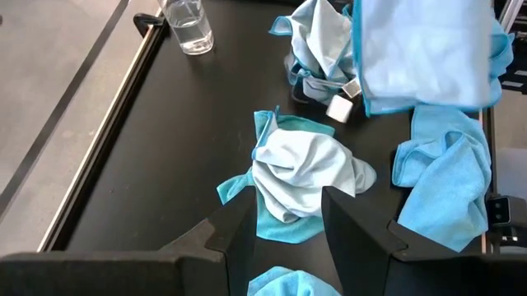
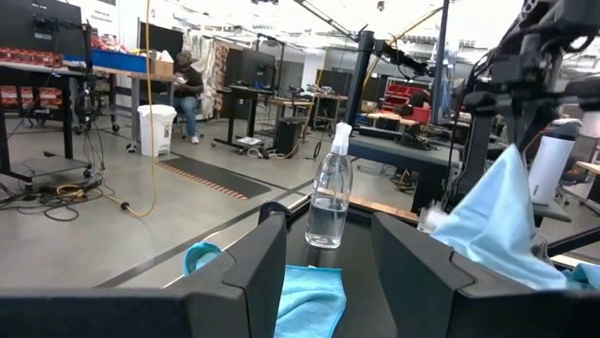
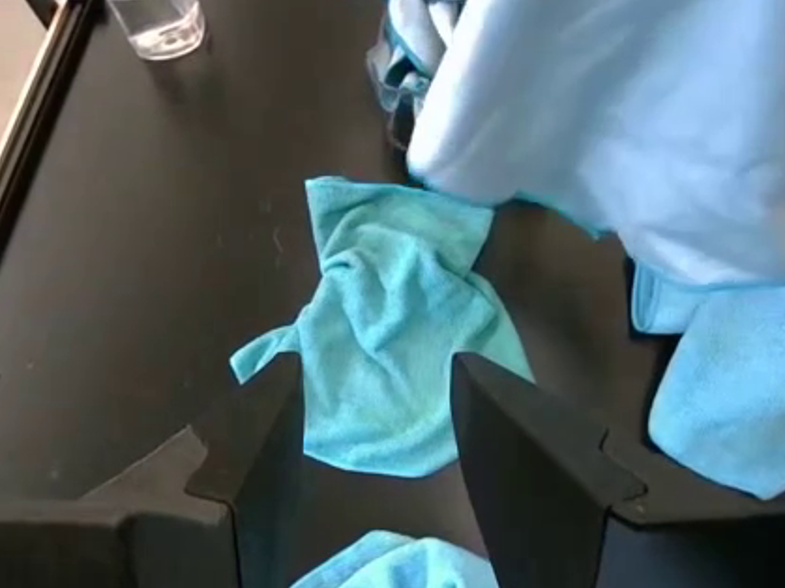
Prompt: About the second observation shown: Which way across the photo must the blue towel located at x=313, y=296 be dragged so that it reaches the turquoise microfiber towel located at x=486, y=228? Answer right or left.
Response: Right.

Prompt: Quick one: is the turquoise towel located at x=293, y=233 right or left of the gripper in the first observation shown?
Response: Right.

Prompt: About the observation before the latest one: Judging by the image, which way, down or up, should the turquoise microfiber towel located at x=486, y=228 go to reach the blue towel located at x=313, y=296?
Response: Down.

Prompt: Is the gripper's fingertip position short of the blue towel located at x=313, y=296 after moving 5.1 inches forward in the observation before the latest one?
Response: Yes.

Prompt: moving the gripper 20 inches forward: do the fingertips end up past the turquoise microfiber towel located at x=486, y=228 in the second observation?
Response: Yes.

